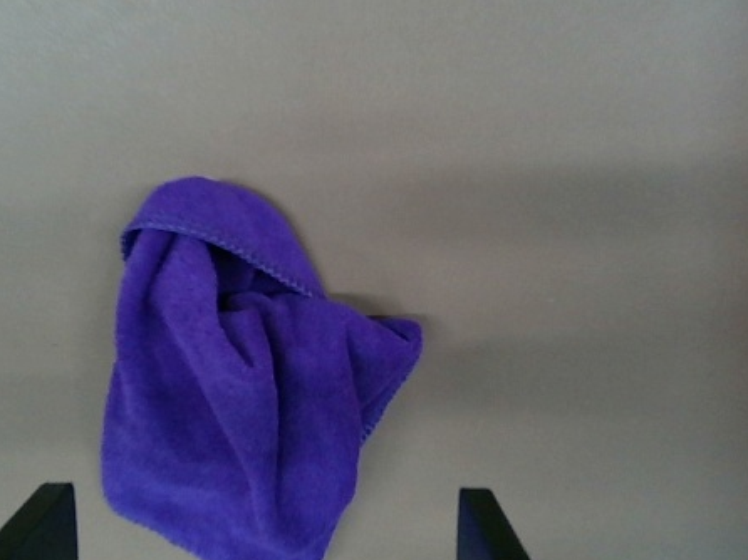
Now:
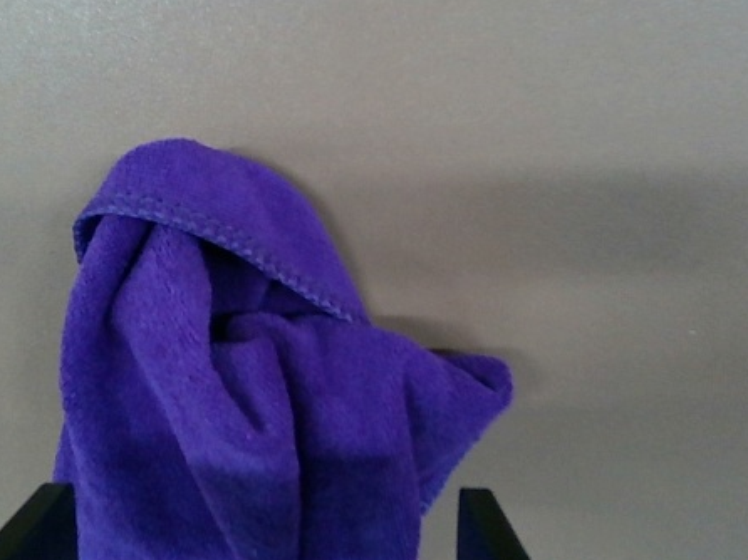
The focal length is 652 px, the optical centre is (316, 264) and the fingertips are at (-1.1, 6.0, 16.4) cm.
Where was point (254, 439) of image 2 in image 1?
[247, 371]
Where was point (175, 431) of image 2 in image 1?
[194, 371]
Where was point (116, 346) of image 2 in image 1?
[152, 316]
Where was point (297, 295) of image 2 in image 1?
[274, 280]
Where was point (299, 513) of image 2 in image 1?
[277, 422]
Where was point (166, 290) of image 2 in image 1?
[188, 278]
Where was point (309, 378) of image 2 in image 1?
[283, 335]
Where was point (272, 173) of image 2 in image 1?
[256, 196]
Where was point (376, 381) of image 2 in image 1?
[328, 336]
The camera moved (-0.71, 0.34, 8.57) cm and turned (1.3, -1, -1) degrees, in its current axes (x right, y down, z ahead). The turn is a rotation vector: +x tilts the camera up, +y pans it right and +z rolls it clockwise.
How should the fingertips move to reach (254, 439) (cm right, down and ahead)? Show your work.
Same point in image 1: (247, 371)
Lens distortion: small
Without the rotation = (247, 371) rotated by (-1.3, 1, 1) degrees = (256, 385)
Shift in y = 385 − 439 = -54 px
Pixels from centre = 385 − 264 = 121 px
Depth = (focal length × move down − pixels from centre × move ahead) ÷ shift = (652 × 0.34 − 121 × 8.57) ÷ (-54) = (221.68 − 1036.97) ÷ (-54) = -815.29 ÷ (-54) = 15.1 cm
Right of the camera = (x − centre x) × depth ÷ focal length = (254 − 316) × 15.1 ÷ 652 = -1.4 cm
Down from the camera = (y − centre y) × depth ÷ focal length = (439 − 264) × 15.1 ÷ 652 = 4.1 cm
From the fingertips = (right, down, depth) − fingertips = (-1.4, 4.1, 15.1) − (-1.1, 6.0, 16.4) = (-0.3, -1.9, -1.3) cm
Would closing now pinch that exact spot? no
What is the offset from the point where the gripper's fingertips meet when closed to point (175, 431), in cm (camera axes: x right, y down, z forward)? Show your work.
Same point in image 1: (194, 371)
Lens distortion: small
Without the rotation = (194, 371) rotated by (-1.3, 1, 1) degrees = (203, 384)
Shift in y = 384 − 431 = -47 px
Pixels from centre = 384 − 264 = 120 px
Depth = (focal length × move down − pixels from centre × move ahead) ÷ shift = (652 × 0.34 − 120 × 8.57) ÷ (-47) = (221.68 − 1028.4) ÷ (-47) = -806.72 ÷ (-47) = 17.2 cm
Right of the camera = (x − centre x) × depth ÷ focal length = (175 − 316) × 17.2 ÷ 652 = -3.7 cm
Down from the camera = (y − centre y) × depth ÷ focal length = (431 − 264) × 17.2 ÷ 652 = 4.4 cm
From the fingertips = (right, down, depth) − fingertips = (-3.7, 4.4, 17.2) − (-1.1, 6.0, 16.4) = (-2.6, -1.6, 0.8) cm
Would closing now pinch that exact spot? maybe
